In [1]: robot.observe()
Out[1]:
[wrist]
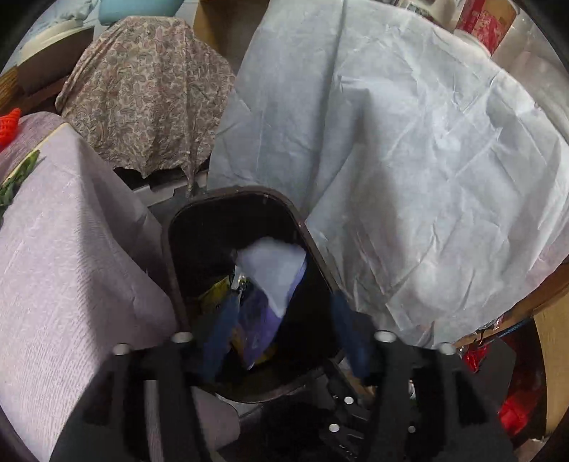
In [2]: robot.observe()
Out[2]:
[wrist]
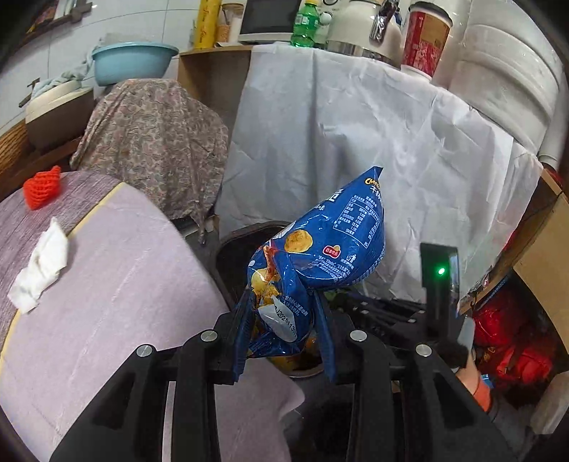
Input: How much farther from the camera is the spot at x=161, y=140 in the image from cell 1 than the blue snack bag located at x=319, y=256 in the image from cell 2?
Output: 0.500 m
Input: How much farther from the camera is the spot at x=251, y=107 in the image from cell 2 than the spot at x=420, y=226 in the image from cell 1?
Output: 0.284 m
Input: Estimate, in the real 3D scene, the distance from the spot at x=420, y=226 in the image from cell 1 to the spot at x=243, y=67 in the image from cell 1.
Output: 0.500 m
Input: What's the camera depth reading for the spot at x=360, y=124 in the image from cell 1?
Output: 0.271 m
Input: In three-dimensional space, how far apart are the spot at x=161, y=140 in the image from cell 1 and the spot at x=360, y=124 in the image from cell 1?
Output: 0.645 m
